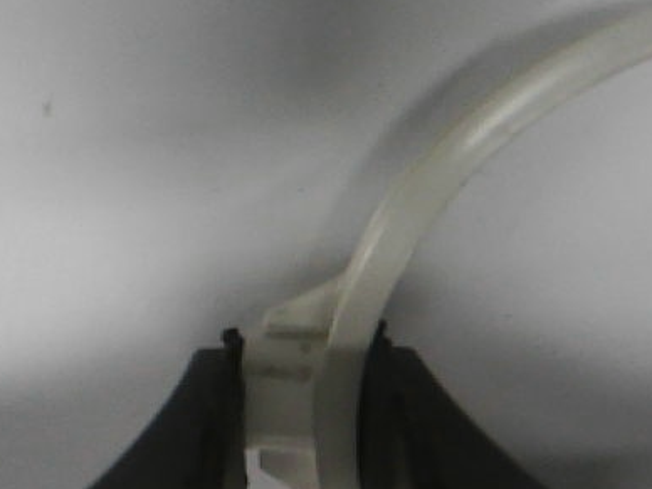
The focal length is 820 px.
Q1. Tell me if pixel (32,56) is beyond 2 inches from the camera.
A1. Yes

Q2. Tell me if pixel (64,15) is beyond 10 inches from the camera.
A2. No

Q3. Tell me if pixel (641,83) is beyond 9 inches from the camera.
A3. No

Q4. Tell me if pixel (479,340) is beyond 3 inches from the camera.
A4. Yes

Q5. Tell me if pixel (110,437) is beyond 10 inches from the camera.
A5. No

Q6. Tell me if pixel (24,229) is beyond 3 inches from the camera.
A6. Yes

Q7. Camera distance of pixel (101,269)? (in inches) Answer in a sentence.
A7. Pixel (101,269) has a depth from the camera of 5.2 inches.

